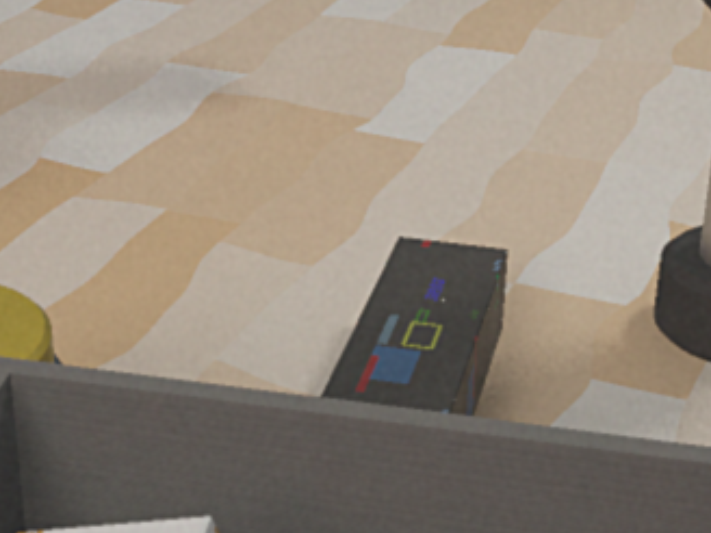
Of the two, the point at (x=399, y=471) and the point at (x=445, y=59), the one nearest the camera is the point at (x=399, y=471).
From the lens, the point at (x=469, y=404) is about 24 in away.
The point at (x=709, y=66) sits 38 in from the camera.
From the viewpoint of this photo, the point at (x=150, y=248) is 29 in away.
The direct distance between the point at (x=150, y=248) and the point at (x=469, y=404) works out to 8 in.
